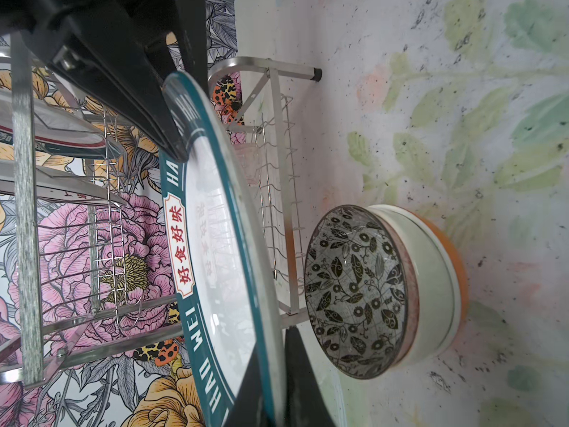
3D distance between the cream bowl at (x=429, y=281) and the leaf-patterned bowl at (x=354, y=292) (cm):
9.6
3D distance between pixel (x=28, y=350) and pixel (x=207, y=284) (cm):
15.4
3D distance between pixel (x=563, y=233) and pixel (x=167, y=377) (cm):
70.3
3D distance between pixel (x=81, y=267) and pixel (x=167, y=141) (cm):
54.1
depth margin the leaf-patterned bowl at (x=354, y=292) over the cream bowl at (x=429, y=281) (cm):
8.8
distance camera to pixel (x=167, y=141) (cm):
14.0
sensor-to-pixel (x=167, y=377) distance (cm):
57.5
pixel (x=28, y=350) depth value (cm):
19.5
